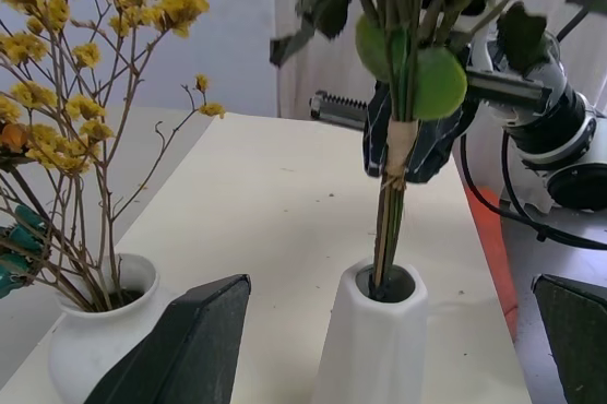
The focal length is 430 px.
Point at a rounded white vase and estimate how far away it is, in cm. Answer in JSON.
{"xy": [367, 389], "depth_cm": 21.8}
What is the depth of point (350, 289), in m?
0.20
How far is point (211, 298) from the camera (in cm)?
8.1
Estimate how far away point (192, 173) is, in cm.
56.7
